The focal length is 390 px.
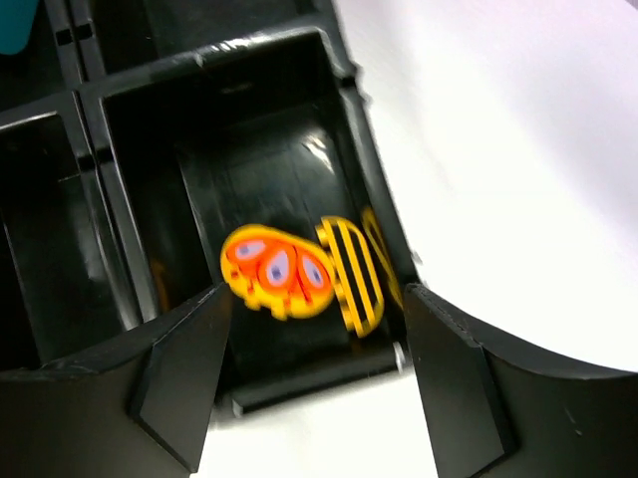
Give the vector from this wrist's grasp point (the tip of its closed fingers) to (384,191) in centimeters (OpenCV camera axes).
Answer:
(3.0, -4.0, 2.0)

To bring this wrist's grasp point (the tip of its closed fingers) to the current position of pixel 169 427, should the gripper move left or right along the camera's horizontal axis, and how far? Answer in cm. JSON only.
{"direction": "left", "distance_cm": 3.4}

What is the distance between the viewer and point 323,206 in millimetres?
247

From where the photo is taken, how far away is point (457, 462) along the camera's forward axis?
0.307 ft

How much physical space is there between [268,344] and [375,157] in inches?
5.36

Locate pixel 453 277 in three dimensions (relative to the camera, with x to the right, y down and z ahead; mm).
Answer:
(86, 25, 245)

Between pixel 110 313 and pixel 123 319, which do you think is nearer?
pixel 123 319

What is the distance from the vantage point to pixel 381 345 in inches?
8.05

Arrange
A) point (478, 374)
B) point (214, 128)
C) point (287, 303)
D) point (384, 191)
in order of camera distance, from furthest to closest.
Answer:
point (214, 128) > point (287, 303) > point (384, 191) > point (478, 374)

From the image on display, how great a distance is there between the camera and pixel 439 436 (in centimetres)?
10.6

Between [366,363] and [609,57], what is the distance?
24.7cm

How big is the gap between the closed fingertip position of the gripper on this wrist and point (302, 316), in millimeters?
99

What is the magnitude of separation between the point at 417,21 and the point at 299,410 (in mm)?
262

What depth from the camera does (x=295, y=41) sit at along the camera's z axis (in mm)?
171

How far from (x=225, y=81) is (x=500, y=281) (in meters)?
0.197

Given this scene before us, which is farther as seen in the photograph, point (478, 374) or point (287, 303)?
point (287, 303)

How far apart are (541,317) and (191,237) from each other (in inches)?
8.64

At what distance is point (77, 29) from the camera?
18.1 cm

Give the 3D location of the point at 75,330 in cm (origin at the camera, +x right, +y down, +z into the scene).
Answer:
(-15.4, 5.9, 24.9)

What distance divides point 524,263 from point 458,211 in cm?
5.2

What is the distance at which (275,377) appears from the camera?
0.670ft

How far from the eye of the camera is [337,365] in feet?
0.664

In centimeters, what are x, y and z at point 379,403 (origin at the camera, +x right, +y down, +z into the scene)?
(4.0, 10.3, 24.2)

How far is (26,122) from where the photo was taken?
0.175 m

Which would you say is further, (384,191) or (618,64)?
(618,64)

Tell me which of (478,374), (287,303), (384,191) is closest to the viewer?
(478,374)

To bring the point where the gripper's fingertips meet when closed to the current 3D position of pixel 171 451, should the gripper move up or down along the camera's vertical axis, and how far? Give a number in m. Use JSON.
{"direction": "down", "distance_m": 0.030}
